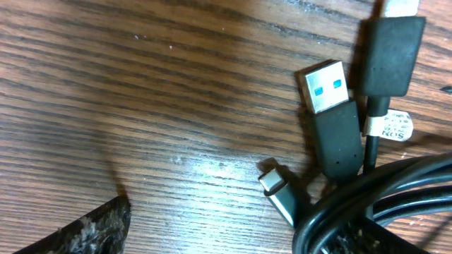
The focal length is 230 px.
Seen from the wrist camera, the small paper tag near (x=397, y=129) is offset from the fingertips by 5.8 cm right.
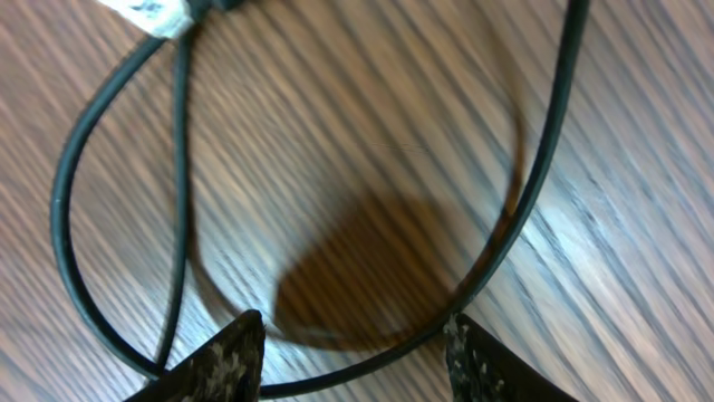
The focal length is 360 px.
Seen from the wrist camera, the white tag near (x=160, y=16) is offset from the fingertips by 4.9 cm left.
